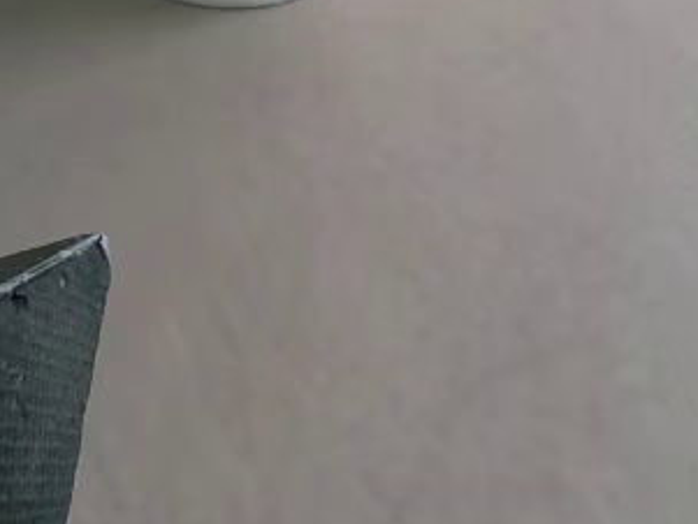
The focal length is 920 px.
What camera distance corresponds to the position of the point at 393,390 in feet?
0.58

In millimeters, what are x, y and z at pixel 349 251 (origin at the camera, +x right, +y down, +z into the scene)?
(0, -2, 195)

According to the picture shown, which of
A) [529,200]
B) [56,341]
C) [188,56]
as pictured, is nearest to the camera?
[56,341]

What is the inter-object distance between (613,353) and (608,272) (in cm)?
1.9

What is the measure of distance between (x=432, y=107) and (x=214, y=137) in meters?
0.05

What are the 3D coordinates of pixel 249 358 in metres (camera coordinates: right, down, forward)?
(-0.019, 0.019, 0.183)

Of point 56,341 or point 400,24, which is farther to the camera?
point 400,24

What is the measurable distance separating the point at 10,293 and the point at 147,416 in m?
0.10

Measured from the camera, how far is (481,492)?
16.7cm

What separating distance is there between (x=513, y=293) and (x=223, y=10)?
0.11 meters

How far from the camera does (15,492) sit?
0.254 ft

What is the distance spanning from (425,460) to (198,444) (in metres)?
0.04

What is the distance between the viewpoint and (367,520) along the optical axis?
0.543ft

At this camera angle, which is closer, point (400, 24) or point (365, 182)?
point (365, 182)

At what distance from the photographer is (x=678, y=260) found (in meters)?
0.19

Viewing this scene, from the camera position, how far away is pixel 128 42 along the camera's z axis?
0.23 m

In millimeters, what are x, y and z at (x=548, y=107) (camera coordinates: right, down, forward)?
(48, -37, 215)

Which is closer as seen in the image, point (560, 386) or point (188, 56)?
point (560, 386)

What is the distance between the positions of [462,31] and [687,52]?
0.06m

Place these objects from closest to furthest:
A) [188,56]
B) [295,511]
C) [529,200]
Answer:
[295,511]
[529,200]
[188,56]

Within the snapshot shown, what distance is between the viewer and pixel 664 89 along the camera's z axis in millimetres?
217

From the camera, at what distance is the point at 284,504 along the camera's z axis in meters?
0.17

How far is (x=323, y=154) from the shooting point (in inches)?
8.26
